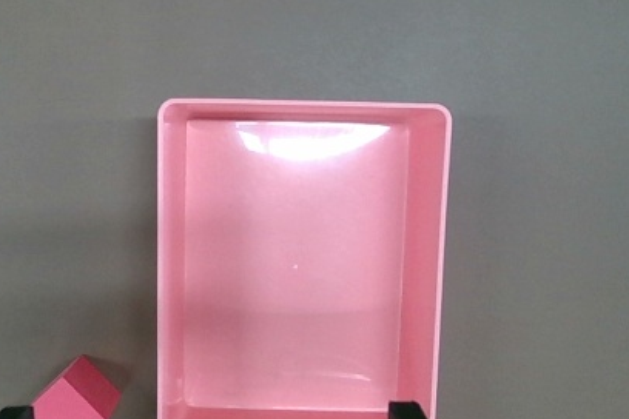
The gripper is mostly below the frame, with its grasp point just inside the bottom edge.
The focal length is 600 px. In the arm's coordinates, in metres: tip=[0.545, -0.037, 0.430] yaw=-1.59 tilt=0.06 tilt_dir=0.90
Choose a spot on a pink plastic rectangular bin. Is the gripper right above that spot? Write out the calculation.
Pink plastic rectangular bin: at (301, 208)
Where the gripper would land: (256, 221)
Gap right in the picture ~ 0.045 m
Gap up in the picture ~ 0.013 m
Picture right, in the arm's axes = (cos(yaw), sin(yaw)) = (cos(-1.59), sin(-1.59)) = (-0.019, -1.000)
Picture up, in the arm's axes = (-sin(yaw), cos(yaw)) = (1.000, -0.019)
Move = gap right * picture right + gap up * picture up = 0.045 * (-0.019, -1.000) + 0.013 * (1.000, -0.019) = (0.012, -0.045) m
Target = tip + move = (0.545, -0.037) + (0.012, -0.045) = (0.557, -0.082) m
Length of the move = sqrt(0.012**2 + (-0.045)**2) = 0.047 m
Lined up (within 0.02 m)? 0.047 >= 0.02, so no
